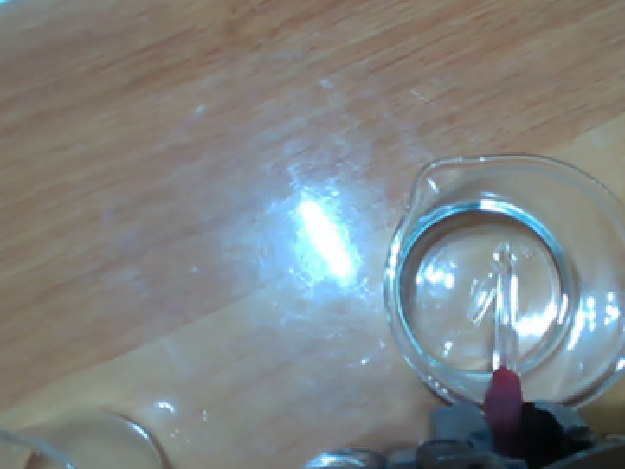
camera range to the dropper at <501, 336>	32.2 cm.
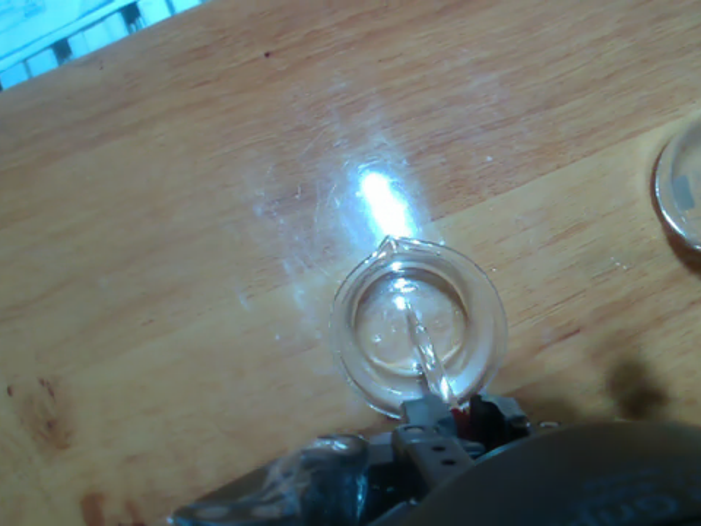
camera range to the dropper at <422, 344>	35.3 cm.
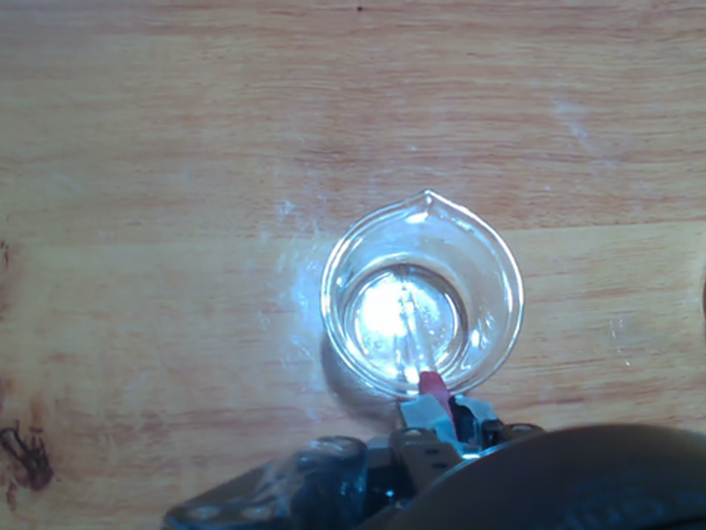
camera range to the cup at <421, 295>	32.3 cm.
